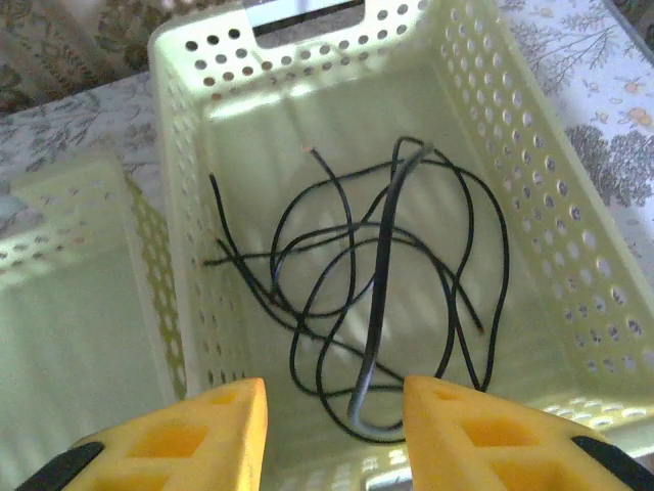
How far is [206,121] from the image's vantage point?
31.1cm

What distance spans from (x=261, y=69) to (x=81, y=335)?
0.747 ft

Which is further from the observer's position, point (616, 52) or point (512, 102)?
point (616, 52)

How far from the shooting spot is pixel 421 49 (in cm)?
30.9

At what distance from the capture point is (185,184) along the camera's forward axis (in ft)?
0.754

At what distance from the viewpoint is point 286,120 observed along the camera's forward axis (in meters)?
0.315

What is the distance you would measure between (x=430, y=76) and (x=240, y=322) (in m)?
0.237

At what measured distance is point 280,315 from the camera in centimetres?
26.4

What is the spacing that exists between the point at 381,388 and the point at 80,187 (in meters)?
0.217

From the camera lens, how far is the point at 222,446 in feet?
0.205

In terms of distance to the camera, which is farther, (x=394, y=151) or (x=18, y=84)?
(x=18, y=84)

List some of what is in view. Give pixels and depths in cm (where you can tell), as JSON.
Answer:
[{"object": "smaller perforated basket", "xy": [532, 205], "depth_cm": 23.8}, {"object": "black cable", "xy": [384, 277]}]

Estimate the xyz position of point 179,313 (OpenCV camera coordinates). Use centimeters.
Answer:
(-7.1, 3.2, 18.8)

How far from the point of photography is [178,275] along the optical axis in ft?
0.641

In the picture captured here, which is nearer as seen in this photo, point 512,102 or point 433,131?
point 512,102

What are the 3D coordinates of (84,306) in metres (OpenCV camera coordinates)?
(-0.174, 0.043, 0.280)

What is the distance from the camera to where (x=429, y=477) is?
2.85 inches

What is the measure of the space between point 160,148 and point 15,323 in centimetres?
17.9
